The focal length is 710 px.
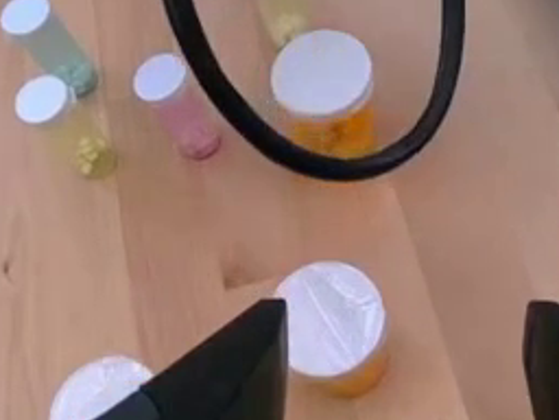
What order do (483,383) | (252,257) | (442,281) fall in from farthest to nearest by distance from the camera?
(252,257), (442,281), (483,383)

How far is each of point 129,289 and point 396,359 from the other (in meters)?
0.14

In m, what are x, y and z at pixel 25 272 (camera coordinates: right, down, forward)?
(-0.131, 0.032, 0.383)

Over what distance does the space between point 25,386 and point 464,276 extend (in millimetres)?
218

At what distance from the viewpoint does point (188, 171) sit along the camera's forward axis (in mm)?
388

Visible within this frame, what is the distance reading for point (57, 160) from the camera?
409mm

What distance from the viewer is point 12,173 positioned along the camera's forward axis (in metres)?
0.41

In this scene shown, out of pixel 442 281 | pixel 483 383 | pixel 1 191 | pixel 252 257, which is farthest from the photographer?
pixel 1 191

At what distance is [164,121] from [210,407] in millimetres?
291

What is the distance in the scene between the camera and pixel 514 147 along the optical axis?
1.164ft

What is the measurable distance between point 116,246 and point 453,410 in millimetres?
188

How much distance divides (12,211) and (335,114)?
0.642 ft

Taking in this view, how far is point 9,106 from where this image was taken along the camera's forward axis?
43.2 cm

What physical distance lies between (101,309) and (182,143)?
0.305 ft

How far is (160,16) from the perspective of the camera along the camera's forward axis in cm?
43.8

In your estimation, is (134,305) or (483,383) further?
(134,305)

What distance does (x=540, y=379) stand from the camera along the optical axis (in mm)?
95

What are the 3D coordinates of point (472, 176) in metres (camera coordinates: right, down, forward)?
(0.098, -0.017, 0.353)

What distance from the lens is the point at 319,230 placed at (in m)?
0.36

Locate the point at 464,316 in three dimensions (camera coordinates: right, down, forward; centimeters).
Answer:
(8.6, 4.9, 32.5)

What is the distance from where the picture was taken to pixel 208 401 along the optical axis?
72 mm

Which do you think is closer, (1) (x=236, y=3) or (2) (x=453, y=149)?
(2) (x=453, y=149)
